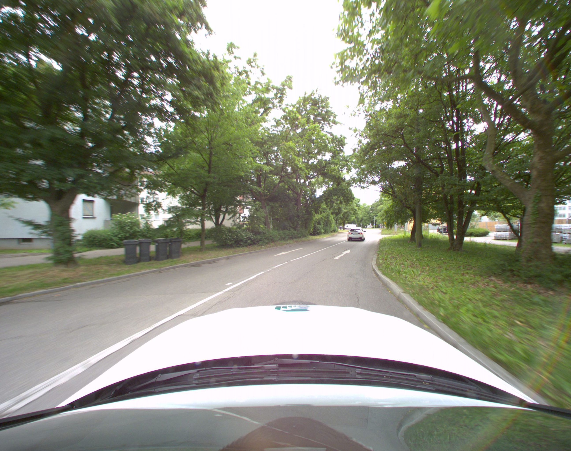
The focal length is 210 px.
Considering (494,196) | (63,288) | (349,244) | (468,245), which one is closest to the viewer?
(63,288)

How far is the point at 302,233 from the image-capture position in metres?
24.3

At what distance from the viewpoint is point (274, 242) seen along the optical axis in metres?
17.5

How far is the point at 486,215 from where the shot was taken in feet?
48.1

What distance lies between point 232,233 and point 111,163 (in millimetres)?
8147

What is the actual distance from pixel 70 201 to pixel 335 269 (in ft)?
28.5

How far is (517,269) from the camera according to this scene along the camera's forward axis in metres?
4.85

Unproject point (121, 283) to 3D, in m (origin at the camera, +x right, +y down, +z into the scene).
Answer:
(-4.81, 1.67, 6.10)

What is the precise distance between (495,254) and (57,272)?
40.0 feet

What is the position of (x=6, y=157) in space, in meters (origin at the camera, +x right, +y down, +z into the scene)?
(-6.92, -1.61, 5.22)

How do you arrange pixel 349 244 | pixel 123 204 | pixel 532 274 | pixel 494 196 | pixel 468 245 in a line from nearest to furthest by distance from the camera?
1. pixel 532 274
2. pixel 494 196
3. pixel 468 245
4. pixel 349 244
5. pixel 123 204

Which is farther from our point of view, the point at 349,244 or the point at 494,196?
the point at 349,244

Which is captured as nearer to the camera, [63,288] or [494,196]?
[63,288]

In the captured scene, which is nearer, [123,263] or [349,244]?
[123,263]

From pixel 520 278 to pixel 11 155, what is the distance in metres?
12.4

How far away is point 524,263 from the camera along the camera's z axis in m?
5.12

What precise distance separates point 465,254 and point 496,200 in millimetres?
2927

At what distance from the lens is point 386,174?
52.0 feet

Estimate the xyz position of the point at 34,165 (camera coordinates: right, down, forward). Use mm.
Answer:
(-6458, -1472, 5399)

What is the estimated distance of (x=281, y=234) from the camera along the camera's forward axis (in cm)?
1925

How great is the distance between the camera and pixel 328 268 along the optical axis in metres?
7.92

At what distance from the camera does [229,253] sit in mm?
11851

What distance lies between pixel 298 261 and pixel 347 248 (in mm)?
6520
